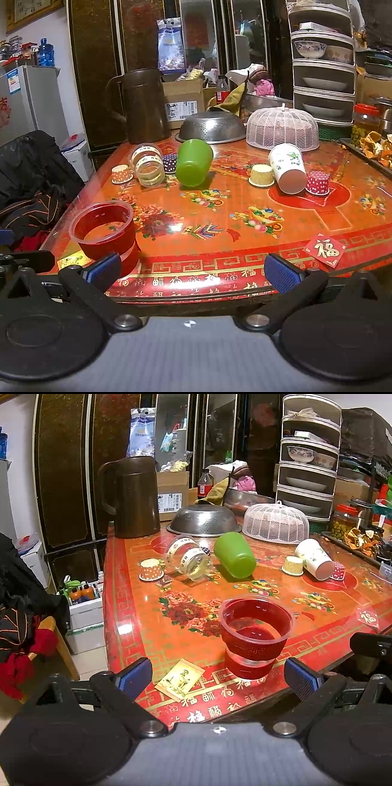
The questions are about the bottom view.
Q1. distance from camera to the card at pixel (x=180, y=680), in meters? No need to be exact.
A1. The card at pixel (x=180, y=680) sits about 0.24 m away.

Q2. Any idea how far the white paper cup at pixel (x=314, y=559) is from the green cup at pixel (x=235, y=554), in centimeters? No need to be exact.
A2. roughly 17 cm

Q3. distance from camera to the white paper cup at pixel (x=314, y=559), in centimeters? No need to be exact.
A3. Somewhere near 44 cm.

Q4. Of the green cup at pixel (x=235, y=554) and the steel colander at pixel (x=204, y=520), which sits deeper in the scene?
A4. Looks like the steel colander.

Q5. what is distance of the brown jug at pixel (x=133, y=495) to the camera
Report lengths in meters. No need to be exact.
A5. About 0.59 m.

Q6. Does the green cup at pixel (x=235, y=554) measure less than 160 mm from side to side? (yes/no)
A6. Yes.

